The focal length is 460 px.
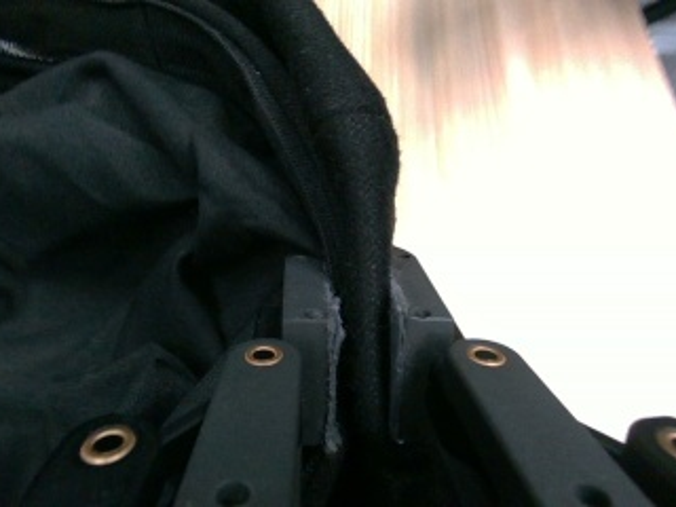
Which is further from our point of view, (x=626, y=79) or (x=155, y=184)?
(x=626, y=79)

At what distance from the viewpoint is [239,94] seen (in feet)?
0.419

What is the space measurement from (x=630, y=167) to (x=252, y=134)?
15.7 cm

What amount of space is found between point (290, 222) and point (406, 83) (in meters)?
0.132

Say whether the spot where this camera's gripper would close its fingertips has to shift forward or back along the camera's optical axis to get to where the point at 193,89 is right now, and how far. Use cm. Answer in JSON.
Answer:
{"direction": "forward", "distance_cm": 2.4}

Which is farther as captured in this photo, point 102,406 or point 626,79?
point 626,79

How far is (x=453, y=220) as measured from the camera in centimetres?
17.9

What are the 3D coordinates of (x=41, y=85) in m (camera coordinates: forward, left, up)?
(0.139, 0.095, 0.054)

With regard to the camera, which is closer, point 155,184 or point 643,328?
point 155,184

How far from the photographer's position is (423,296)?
0.283 ft

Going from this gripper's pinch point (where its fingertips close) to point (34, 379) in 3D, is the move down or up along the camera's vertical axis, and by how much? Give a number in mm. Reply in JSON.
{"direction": "down", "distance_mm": 24}

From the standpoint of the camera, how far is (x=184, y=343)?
0.112 m

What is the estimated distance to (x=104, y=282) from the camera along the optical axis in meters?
0.137

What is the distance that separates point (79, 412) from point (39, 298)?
49mm

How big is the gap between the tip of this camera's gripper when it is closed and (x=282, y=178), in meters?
0.031

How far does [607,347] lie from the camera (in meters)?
0.160

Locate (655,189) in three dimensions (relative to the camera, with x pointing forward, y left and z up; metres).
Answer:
(0.190, -0.126, 0.026)

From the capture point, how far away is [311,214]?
9.8cm

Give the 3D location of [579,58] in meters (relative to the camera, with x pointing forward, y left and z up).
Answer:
(0.221, -0.112, 0.091)

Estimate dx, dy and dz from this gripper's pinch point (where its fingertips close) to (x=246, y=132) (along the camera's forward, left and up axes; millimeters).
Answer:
(15, 28, 42)

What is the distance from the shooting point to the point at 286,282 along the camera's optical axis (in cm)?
8.9

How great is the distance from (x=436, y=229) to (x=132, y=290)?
110 millimetres

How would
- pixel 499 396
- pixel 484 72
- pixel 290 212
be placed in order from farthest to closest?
pixel 484 72 → pixel 290 212 → pixel 499 396

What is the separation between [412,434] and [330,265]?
35 mm

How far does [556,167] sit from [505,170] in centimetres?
2.1

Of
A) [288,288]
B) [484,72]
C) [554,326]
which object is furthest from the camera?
[484,72]

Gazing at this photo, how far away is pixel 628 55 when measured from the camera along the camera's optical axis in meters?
0.223
